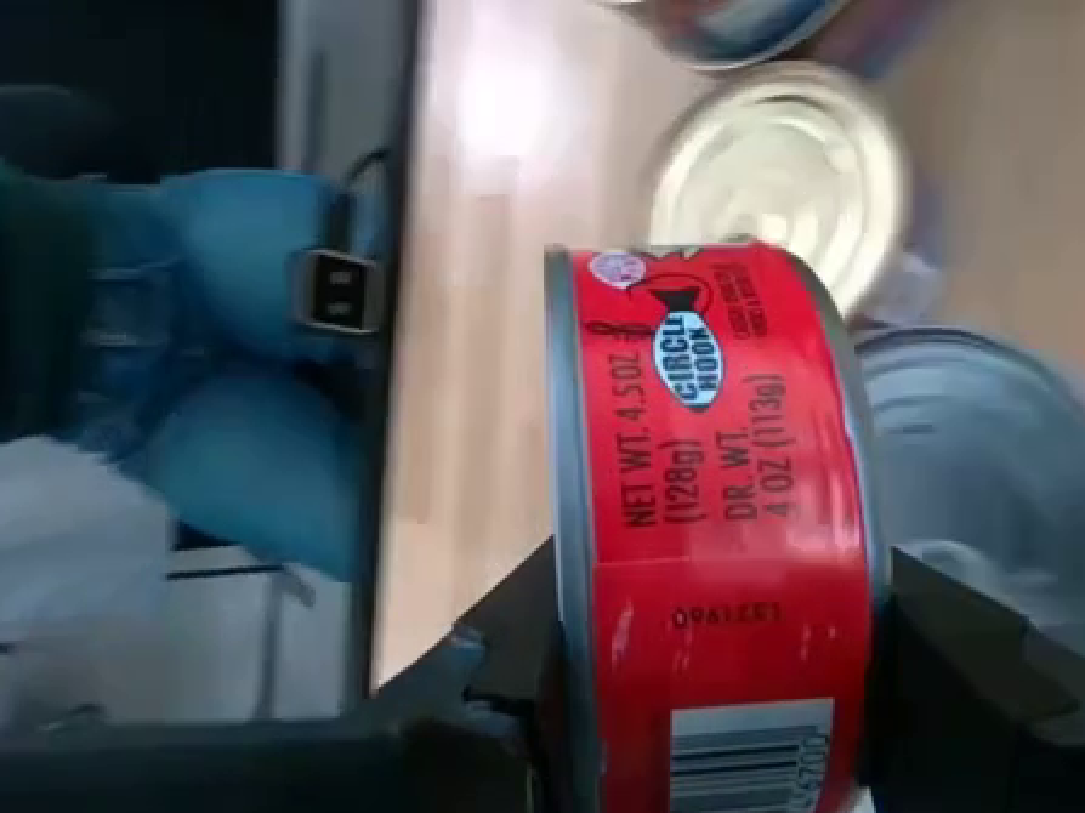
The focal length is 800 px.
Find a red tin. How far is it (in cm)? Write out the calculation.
Pixel: (719, 547)
Endpoints: (557, 554), (872, 533)
Apparent size = √((872 - 557)² + (554 - 533)²) = 316 px
Physical size ≈ 3.2 cm
Distance = focal length · physical size / apparent size = 800 · 3.2 / 316 = 8.1 cm
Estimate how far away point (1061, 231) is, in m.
0.254
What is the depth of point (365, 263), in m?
0.472
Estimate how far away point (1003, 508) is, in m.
0.260
